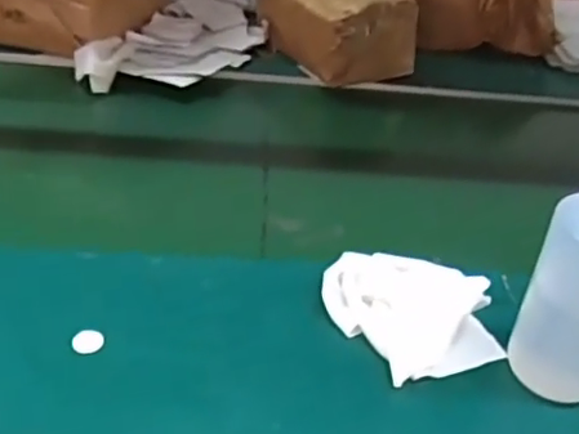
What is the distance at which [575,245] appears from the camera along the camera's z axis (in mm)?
469

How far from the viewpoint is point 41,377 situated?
1.689ft

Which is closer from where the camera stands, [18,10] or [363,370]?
[363,370]

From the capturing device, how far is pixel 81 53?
2.987 feet

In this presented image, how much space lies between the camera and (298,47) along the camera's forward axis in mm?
976

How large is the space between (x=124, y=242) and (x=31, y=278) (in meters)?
0.532

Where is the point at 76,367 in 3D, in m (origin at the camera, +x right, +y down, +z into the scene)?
(-0.148, 0.105, 0.523)

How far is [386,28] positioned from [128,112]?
0.342 m

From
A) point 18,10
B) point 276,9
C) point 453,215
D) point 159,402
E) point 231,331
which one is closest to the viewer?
point 159,402

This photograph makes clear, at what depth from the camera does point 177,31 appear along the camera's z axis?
1017mm

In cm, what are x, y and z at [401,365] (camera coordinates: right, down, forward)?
(8.3, 10.9, 53.5)

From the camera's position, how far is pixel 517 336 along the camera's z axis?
0.532m

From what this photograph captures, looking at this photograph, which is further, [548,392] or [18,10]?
[18,10]

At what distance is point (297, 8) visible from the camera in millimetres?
947

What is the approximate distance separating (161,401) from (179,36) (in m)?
0.627

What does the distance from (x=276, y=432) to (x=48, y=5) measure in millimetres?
633

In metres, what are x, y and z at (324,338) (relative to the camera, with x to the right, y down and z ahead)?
(0.027, 0.092, 0.556)

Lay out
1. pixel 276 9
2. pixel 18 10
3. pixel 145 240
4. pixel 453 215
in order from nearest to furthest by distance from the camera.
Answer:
1. pixel 453 215
2. pixel 18 10
3. pixel 276 9
4. pixel 145 240

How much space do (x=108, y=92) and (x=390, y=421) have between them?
1.881ft

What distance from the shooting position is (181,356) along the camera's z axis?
0.533 m

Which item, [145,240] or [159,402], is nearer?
[159,402]

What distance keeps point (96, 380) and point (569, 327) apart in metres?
0.329

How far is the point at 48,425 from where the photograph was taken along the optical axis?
484 mm
